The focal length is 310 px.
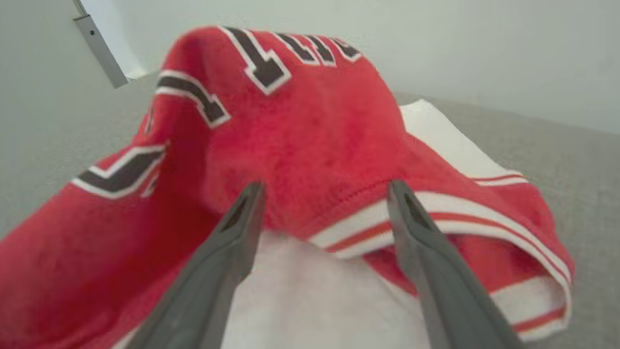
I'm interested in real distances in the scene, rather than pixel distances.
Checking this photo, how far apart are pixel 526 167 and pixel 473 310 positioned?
0.543 ft

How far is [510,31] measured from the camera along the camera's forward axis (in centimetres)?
33.5

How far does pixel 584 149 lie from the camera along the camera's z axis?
190 mm

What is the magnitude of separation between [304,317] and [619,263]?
14.7 centimetres

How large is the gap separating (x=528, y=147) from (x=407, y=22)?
0.280 m

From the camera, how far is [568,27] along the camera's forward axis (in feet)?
0.978

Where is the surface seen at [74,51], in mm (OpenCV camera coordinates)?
(-628, -330, 856)

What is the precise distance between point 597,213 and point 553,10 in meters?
0.271

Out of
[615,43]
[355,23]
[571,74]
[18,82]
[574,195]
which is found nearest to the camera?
[574,195]

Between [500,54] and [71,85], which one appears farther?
[71,85]

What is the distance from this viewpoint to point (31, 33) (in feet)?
2.568

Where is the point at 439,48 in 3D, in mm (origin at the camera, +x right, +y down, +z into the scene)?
(175, -170, 399)

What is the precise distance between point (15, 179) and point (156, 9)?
23.48 inches

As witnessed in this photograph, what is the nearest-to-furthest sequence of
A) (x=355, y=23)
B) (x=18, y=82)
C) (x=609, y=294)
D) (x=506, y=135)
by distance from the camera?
(x=609, y=294) < (x=506, y=135) < (x=355, y=23) < (x=18, y=82)

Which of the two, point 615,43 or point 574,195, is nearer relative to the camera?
point 574,195

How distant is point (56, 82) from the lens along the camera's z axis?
84.5 centimetres

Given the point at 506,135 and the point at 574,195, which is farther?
the point at 506,135

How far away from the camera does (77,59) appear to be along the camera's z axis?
2.842 ft

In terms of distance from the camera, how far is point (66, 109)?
2.866 feet

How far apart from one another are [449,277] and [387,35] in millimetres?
439

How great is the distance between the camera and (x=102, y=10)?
0.870 m

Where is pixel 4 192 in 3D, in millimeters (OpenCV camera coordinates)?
(-311, 19, 323)

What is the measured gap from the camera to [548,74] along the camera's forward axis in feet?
1.089
